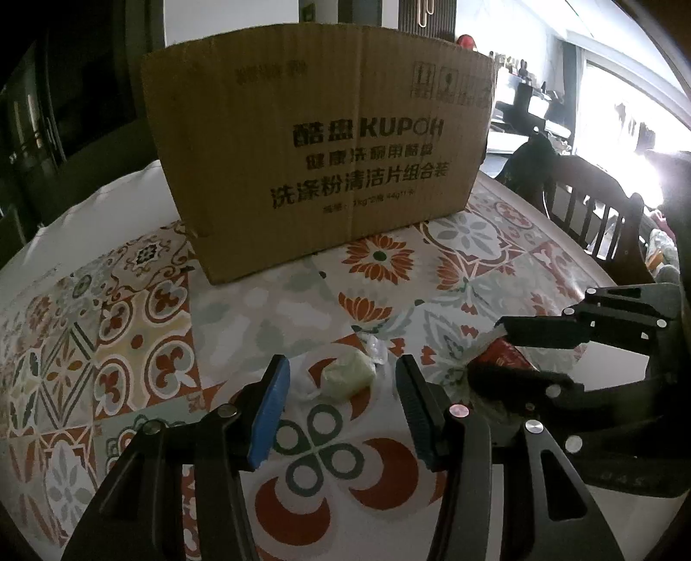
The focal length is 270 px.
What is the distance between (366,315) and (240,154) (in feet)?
0.368

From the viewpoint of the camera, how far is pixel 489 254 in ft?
0.641

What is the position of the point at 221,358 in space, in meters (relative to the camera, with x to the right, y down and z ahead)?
(-0.068, 0.036, 0.135)

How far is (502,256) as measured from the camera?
195 millimetres

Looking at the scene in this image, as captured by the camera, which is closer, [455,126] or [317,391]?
[317,391]

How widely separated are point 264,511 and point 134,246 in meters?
0.257

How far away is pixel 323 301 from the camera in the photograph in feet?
0.530

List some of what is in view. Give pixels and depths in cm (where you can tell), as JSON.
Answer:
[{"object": "packet", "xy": [503, 351], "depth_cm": 11.8}, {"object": "brown cardboard box", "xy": [319, 146], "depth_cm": 12.6}, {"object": "dark wooden chair", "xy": [596, 207]}, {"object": "round table", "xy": [86, 302]}, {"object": "pale green wrapped candy", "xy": [347, 375], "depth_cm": 12.0}]

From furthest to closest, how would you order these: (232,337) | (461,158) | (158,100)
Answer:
1. (461,158)
2. (232,337)
3. (158,100)

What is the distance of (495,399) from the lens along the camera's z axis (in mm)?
107

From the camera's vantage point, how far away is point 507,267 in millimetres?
185

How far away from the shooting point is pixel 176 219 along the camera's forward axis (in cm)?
23.1

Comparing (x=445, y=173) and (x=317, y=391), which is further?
(x=445, y=173)

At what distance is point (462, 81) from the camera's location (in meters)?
0.119

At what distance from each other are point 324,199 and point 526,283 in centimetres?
16.5

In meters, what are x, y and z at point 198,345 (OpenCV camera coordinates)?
(-0.085, 0.031, 0.139)

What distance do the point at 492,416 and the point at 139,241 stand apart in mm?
323

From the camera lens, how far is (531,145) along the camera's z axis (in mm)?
295
